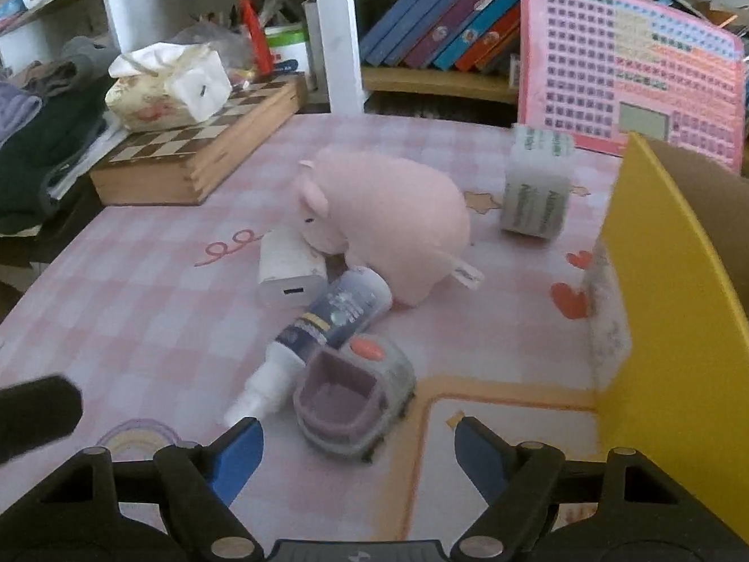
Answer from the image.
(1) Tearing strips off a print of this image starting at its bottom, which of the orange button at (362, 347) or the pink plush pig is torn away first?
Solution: the orange button
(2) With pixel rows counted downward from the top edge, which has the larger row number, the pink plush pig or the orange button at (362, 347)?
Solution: the orange button
